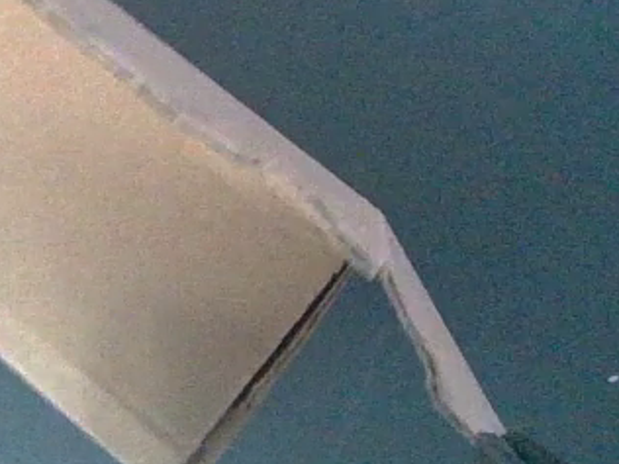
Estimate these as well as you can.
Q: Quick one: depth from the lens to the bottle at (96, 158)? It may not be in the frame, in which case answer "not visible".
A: not visible
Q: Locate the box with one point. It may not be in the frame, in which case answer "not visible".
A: (63, 185)
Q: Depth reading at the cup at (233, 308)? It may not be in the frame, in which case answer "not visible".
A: not visible
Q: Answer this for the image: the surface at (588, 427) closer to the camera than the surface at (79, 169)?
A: no
